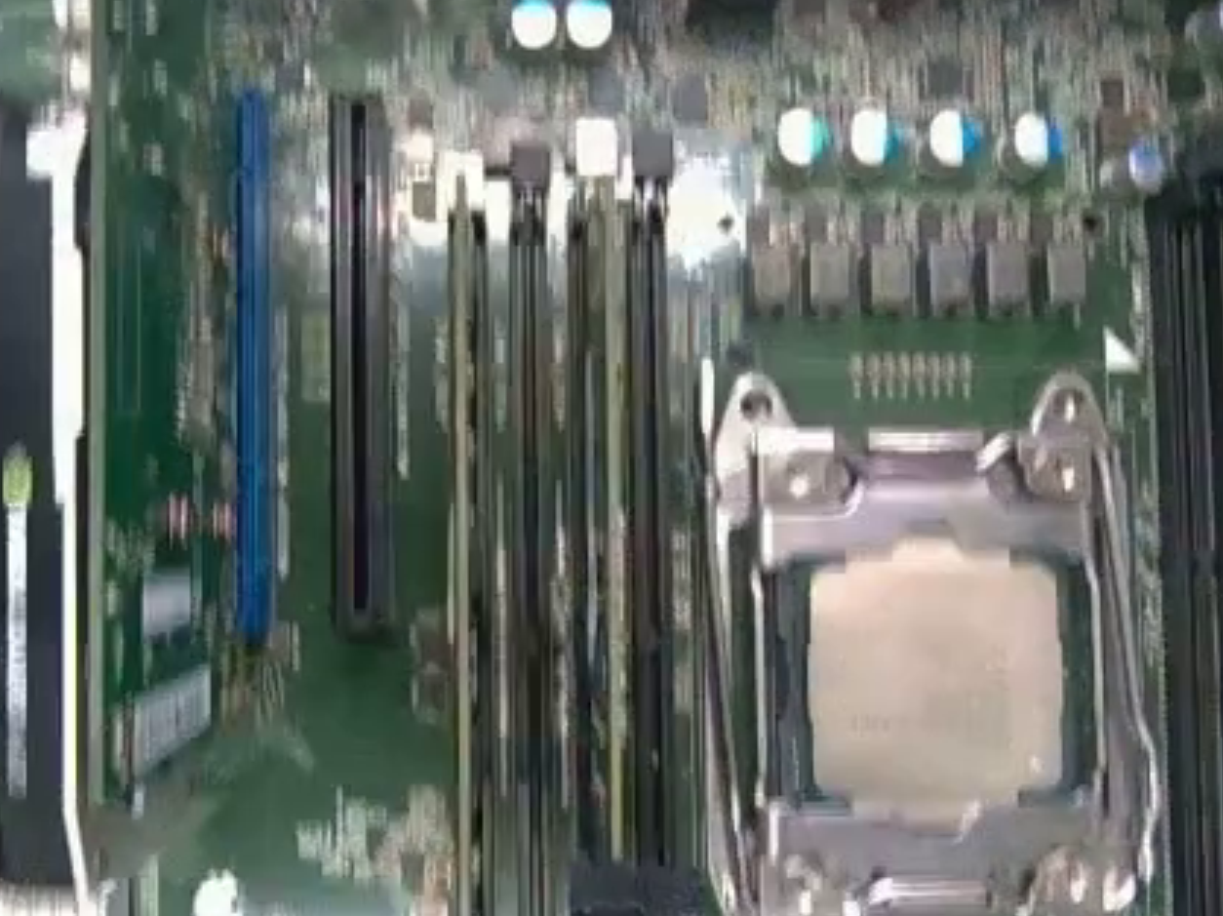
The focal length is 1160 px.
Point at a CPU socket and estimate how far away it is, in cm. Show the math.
Position in the image: (926, 610)
Endpoints: (721, 671), (1136, 671)
Size in pixels = 1136 − 721 = 415 px
Real size ≈ 7.2 cm
Distance = focal length × real size / size in pixels = 1160 × 7.2 / 415 = 20.1 cm
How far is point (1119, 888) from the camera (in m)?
0.20
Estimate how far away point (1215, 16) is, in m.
0.20
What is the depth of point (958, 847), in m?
0.20
